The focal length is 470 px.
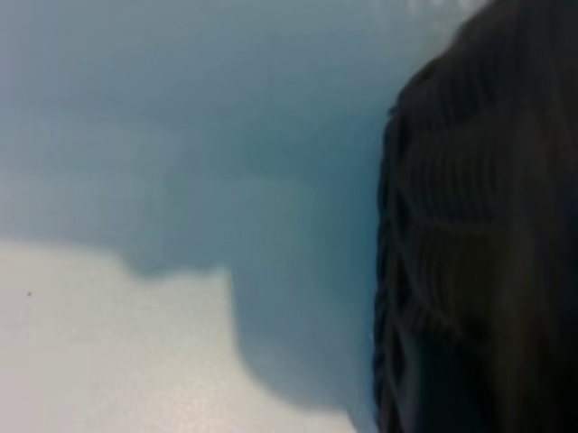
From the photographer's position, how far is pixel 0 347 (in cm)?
14.7

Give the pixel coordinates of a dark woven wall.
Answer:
(480, 225)
